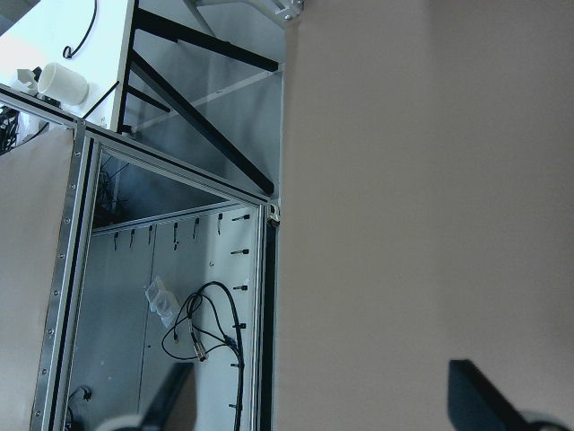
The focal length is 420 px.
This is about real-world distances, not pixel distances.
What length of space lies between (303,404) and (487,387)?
1.373 feet

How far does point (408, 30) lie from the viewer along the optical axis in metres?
0.510

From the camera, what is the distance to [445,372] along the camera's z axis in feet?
1.346

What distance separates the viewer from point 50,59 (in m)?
1.123

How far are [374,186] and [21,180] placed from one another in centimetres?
85.7

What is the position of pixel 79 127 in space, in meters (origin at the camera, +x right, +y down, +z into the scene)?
(-0.419, -0.181, 0.838)

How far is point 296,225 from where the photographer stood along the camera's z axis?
0.545m

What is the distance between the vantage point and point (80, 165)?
2.733 feet

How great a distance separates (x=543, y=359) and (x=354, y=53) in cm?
40.9

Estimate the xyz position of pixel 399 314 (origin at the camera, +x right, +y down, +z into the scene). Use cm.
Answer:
(12.1, 10.4, 44.9)

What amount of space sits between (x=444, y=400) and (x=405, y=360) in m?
0.051

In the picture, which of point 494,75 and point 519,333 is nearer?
point 519,333

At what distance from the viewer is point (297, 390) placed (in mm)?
494

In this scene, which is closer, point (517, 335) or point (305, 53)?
point (517, 335)

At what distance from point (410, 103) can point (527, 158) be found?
144 mm

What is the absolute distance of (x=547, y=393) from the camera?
350 mm

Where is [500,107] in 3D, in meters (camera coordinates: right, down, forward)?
(0.220, -0.115, 0.432)

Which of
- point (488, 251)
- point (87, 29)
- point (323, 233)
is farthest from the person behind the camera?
point (87, 29)

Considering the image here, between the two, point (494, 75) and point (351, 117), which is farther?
point (351, 117)

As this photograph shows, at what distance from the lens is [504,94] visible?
431mm

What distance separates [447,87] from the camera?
0.467 m

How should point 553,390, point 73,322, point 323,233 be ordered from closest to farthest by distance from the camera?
point 553,390 → point 323,233 → point 73,322

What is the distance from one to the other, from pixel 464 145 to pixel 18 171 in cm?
98.6
